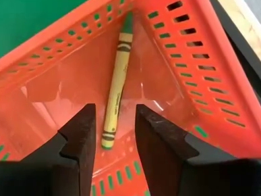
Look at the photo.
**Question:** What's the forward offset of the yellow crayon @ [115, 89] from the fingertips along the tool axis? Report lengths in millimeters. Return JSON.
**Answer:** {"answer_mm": 37}

